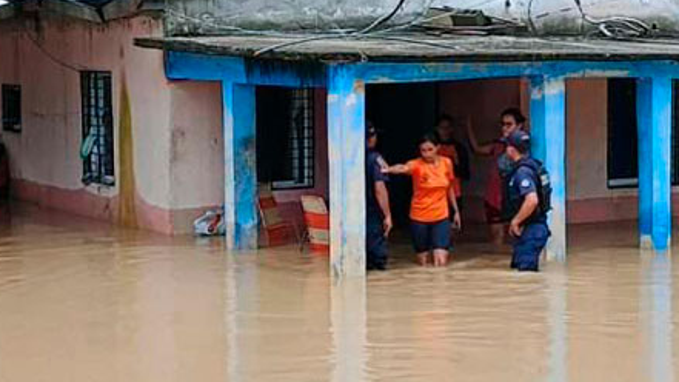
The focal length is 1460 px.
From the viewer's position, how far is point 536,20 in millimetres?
16032

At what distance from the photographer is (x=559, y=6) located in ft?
53.2

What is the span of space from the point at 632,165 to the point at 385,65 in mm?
5750

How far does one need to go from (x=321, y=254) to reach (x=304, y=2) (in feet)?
9.65

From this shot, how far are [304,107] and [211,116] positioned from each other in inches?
44.1

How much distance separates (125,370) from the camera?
975cm

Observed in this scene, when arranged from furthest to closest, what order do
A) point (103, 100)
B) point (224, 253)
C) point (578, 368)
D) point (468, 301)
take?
point (103, 100)
point (224, 253)
point (468, 301)
point (578, 368)

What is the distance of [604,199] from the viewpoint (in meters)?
17.3

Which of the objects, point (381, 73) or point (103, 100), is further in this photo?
point (103, 100)

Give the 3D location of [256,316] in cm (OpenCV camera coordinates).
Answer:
(-65, 98, 1150)

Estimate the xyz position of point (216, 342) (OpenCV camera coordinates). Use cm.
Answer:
(-88, 109, 1059)

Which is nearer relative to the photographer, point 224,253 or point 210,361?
point 210,361

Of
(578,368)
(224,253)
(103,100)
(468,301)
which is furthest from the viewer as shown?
(103,100)

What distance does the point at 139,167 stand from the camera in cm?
1669

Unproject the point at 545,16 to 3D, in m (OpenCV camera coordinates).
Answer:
(2.29, -1.94, 16.10)

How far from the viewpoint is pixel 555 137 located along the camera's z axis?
13838 millimetres

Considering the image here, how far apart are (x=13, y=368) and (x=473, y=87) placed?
8694 millimetres

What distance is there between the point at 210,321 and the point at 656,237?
5.30 m

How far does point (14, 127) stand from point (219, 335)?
11.4 meters

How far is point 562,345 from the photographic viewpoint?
1027 cm

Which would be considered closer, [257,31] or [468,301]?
[468,301]

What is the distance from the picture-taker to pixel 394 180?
17802mm

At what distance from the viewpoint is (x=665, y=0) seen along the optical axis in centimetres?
1687
